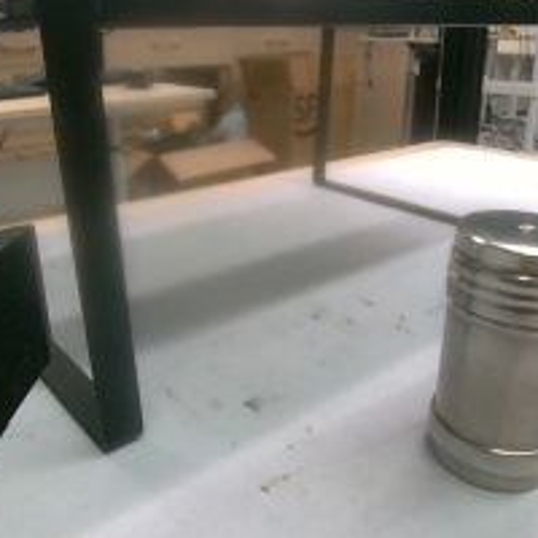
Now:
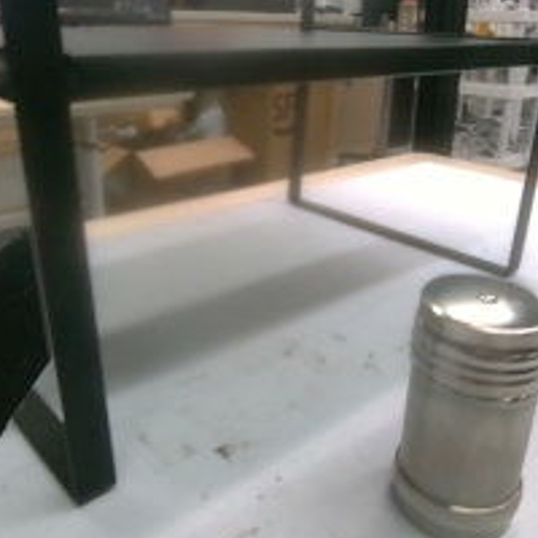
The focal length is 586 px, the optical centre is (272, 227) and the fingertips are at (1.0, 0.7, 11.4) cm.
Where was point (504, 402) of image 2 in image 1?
out of view
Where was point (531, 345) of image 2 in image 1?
out of view
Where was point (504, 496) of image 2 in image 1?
out of view
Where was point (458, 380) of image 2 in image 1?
[498, 310]
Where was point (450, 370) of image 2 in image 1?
[489, 299]
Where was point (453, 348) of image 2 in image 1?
[492, 276]
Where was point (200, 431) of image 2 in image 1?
[228, 387]
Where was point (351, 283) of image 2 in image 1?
[379, 254]
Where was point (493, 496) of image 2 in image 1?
[536, 438]
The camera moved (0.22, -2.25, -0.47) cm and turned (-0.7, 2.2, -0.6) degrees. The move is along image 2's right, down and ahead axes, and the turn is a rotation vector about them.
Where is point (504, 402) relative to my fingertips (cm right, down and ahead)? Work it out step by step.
In image 1: out of view, so can't triangulate
Depth ≈ 16.7 cm
Right of the camera = (x - centre x) * depth / focal length = (504 - 272) * 16.7 / 586 = 6.6 cm
Down from the camera = (y - centre y) * depth / focal length = (402 - 227) * 16.7 / 586 = 5.0 cm
From the fingertips = (right, down, depth) - fingertips = (6.6, 5.0, 16.7) - (1.0, 0.7, 11.4) = (5.6, 4.3, 5.3) cm
Between the fingers? no
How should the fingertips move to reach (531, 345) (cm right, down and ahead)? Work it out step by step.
In image 1: out of view, so can't triangulate
Depth ≈ 16.2 cm
Right of the camera = (x - centre x) * depth / focal length = (531 - 272) * 16.2 / 586 = 7.2 cm
Down from the camera = (y - centre y) * depth / focal length = (345 - 227) * 16.2 / 586 = 3.3 cm
From the fingertips = (right, down, depth) - fingertips = (7.2, 3.3, 16.2) - (1.0, 0.7, 11.4) = (6.2, 2.6, 4.8) cm
Between the fingers? no
